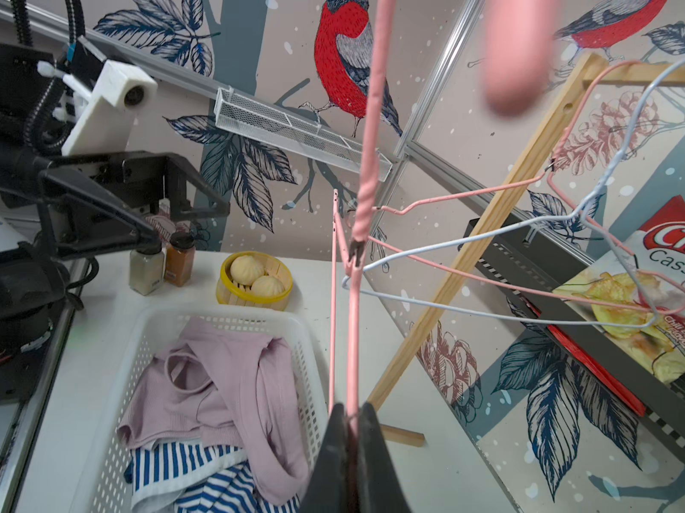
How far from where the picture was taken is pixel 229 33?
59.1 cm

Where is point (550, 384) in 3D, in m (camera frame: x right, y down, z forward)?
(0.420, 0.241, 0.572)

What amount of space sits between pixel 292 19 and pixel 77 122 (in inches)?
21.53

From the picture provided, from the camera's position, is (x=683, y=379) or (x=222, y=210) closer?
(x=222, y=210)

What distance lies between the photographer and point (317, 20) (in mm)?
636

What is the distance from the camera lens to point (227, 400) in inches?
14.34

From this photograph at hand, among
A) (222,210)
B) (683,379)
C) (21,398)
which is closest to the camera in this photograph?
(222,210)

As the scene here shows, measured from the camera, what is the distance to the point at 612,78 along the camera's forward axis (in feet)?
0.813

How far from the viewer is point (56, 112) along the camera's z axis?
250 mm

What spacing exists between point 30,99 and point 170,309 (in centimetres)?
29.5

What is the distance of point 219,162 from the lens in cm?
72.9

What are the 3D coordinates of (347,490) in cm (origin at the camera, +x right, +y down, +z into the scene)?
(0.1, 5.2, 6.9)

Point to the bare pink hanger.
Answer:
[353,333]

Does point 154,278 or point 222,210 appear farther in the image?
point 154,278

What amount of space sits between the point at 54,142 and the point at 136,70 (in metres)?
0.095

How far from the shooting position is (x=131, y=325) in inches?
21.00

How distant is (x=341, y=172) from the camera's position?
0.880 metres

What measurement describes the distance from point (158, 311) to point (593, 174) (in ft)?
2.599
